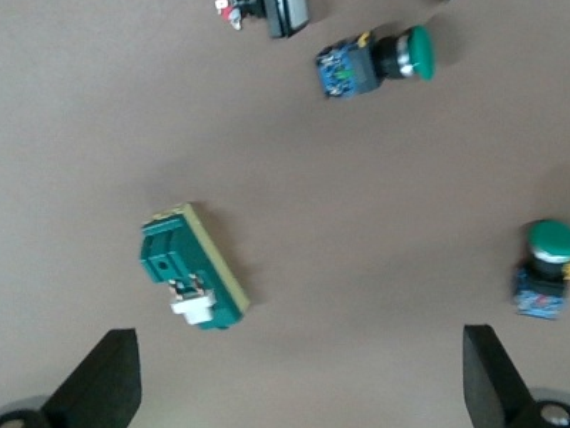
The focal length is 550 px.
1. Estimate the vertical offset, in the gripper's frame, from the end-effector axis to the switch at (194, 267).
Go 3.6 in down.
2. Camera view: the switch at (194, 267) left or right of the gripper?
Left, as far as I can tell.
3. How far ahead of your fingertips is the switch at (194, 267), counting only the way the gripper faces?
Roughly 12.0 in ahead of the tips.
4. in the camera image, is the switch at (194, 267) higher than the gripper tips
Yes.
